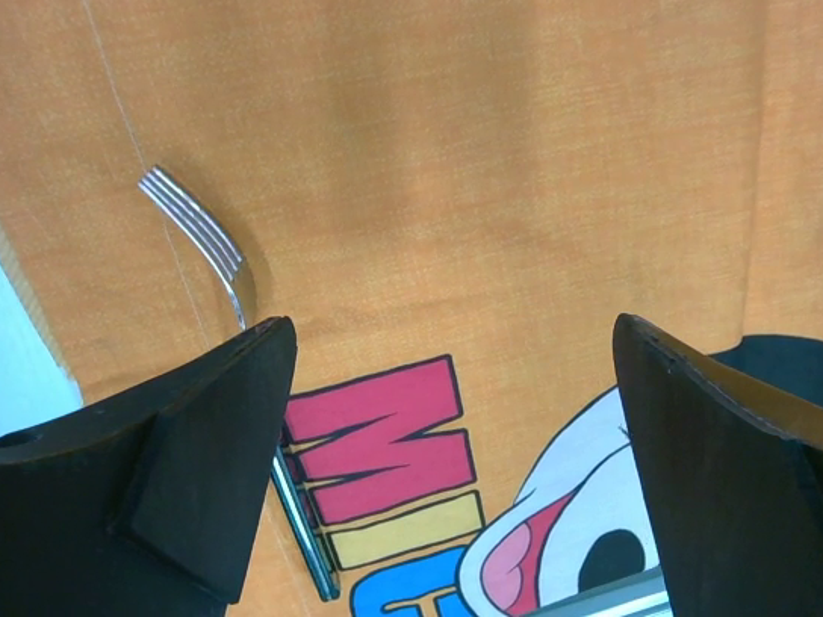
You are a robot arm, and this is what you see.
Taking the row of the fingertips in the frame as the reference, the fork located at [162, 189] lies above it.
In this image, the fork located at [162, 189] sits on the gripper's left.
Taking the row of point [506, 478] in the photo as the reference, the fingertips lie above it.
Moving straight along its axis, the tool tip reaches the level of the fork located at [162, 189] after 6 cm.
